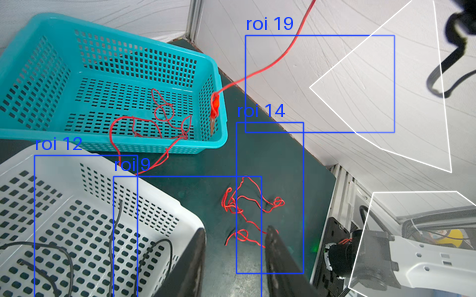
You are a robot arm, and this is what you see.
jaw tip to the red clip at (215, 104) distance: 314 millimetres
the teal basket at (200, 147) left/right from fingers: left: 65 millimetres
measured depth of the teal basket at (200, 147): 312 millimetres
